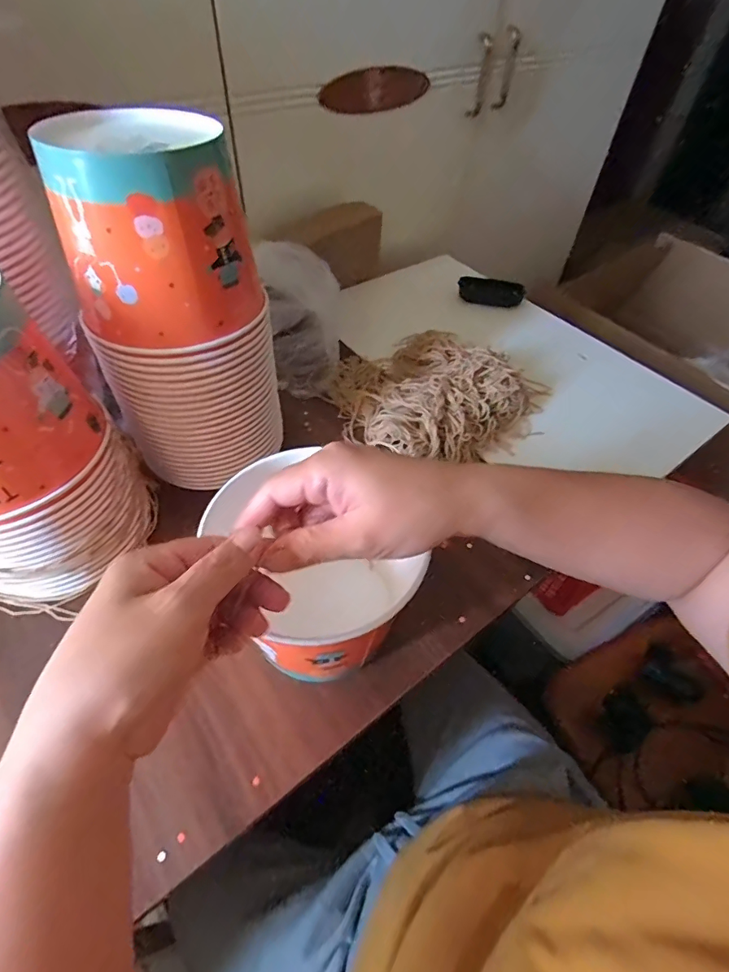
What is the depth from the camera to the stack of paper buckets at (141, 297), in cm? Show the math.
Edge pixels: (115, 107), (223, 484)
True size across the line of sight ≈ 37.3 cm
Size in the image = sqrt((223 - 115)^2 + (484 - 107)^2) = 392 px
Focal length ≈ 460 px
Distance = focal length * true size / size in the image = 460 * 37.3 / 392 = 43.8 cm
